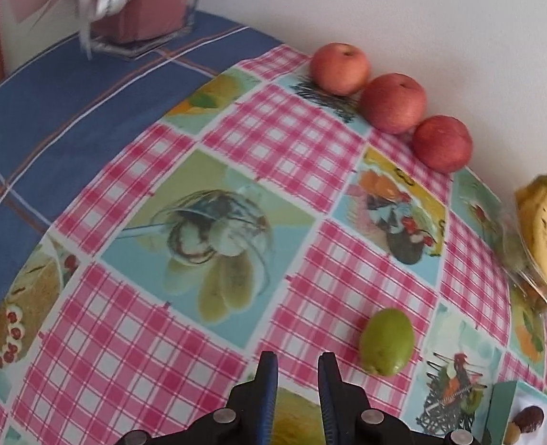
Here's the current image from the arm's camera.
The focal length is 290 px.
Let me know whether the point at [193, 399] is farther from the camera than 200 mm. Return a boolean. false
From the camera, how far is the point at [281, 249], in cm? 20.7 cm
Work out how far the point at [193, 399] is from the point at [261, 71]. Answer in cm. 32.4 cm
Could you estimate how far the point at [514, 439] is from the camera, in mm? 150 mm
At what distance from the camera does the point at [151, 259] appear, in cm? 17.8 cm
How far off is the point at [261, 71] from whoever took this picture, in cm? 30.9 cm
